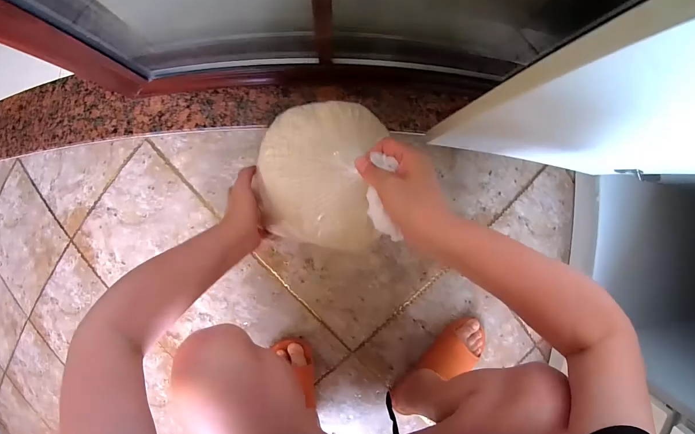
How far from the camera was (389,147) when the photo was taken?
357mm

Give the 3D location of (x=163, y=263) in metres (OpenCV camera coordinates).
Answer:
(-0.189, 0.045, 0.329)

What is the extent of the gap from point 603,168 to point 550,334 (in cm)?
32.6

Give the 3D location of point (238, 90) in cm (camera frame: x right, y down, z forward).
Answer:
(-20.0, -24.2, 61.7)

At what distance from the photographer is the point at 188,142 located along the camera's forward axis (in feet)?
2.059

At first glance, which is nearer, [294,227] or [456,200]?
[294,227]

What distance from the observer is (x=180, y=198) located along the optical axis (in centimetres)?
63.4

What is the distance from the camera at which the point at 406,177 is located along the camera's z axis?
1.070 ft

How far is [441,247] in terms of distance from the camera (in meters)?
0.307

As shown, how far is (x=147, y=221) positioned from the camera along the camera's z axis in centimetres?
63.4

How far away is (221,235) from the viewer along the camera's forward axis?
1.273 feet

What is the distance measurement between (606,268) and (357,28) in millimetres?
626

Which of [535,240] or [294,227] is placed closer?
[294,227]

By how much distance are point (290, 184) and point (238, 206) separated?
75 millimetres

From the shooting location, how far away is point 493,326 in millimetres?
678

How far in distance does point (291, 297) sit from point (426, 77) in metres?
0.484

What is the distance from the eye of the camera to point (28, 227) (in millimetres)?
608

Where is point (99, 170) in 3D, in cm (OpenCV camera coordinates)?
(-52.1, -11.4, 61.9)

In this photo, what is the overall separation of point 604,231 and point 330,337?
569 millimetres

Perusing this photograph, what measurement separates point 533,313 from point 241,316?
53.2 centimetres
